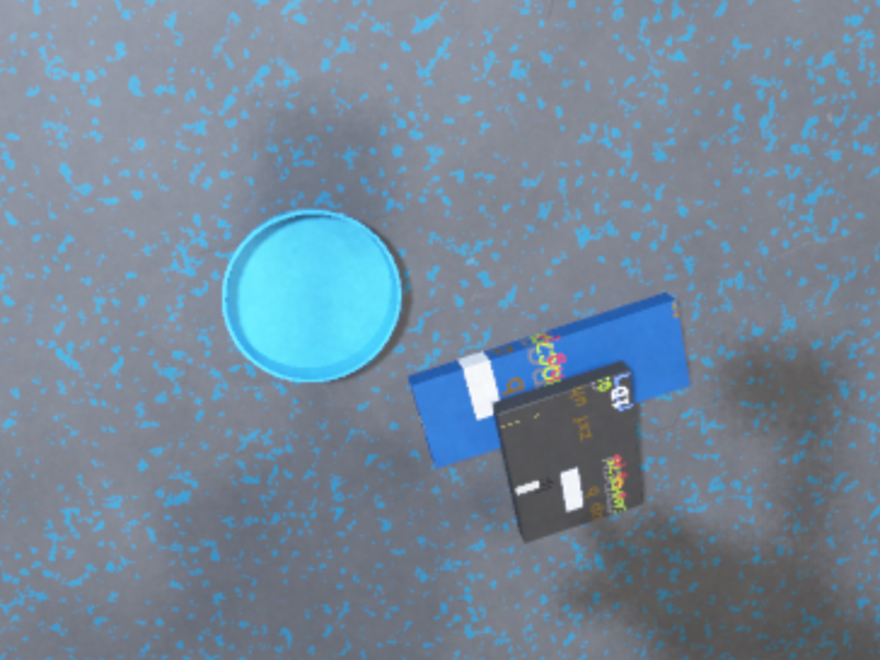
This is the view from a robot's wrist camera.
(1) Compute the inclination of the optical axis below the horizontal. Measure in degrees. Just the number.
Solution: 67
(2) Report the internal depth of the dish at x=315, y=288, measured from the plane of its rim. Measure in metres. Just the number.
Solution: 0.01
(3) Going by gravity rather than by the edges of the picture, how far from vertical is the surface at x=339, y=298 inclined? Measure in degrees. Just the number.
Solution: 90
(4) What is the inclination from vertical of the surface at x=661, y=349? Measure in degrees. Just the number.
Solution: 90
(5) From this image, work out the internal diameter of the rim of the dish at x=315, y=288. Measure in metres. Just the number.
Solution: 0.06
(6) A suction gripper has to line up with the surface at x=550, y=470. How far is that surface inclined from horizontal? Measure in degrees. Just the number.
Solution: 12
